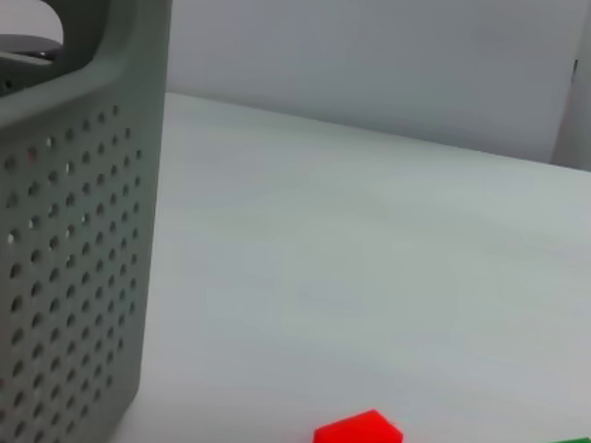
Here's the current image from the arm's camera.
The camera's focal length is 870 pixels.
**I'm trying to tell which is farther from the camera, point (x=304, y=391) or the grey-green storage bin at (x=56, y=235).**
Point (x=304, y=391).

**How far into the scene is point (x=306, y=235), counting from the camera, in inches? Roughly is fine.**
~22 in.

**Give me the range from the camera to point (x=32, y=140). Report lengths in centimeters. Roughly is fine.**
~23 cm.

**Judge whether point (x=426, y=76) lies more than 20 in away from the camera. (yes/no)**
Yes.

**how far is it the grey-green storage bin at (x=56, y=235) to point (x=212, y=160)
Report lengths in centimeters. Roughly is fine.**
~44 cm.

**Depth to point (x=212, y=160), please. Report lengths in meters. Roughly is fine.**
~0.69 m.

